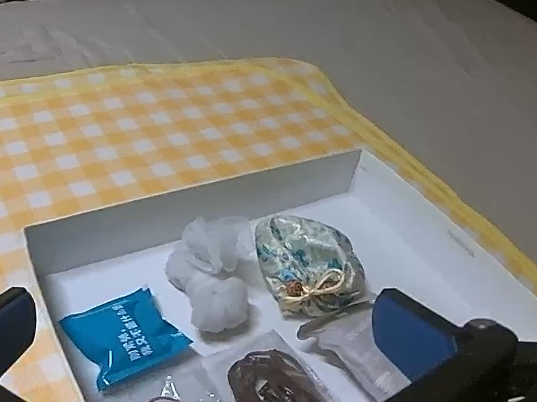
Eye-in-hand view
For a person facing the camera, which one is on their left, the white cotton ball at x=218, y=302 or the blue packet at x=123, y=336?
the white cotton ball
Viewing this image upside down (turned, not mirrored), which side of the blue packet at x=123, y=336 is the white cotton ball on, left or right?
left
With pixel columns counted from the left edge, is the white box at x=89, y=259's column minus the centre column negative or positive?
negative
